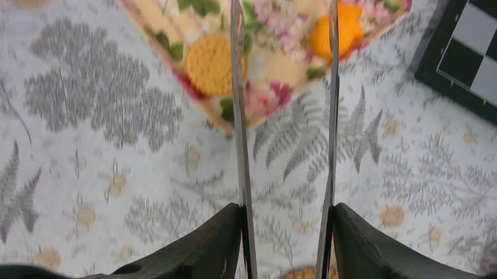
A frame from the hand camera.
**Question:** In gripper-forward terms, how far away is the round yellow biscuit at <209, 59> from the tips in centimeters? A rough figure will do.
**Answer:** 15

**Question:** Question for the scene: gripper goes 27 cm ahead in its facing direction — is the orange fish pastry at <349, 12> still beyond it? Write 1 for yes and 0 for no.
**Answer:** 0

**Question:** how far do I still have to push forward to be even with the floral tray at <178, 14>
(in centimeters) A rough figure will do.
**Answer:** 19

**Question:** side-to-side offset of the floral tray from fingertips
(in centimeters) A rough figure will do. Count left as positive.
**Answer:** 9

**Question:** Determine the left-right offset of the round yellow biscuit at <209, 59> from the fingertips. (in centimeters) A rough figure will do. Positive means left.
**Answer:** 6

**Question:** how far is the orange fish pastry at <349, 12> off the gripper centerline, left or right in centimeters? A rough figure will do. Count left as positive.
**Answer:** -5

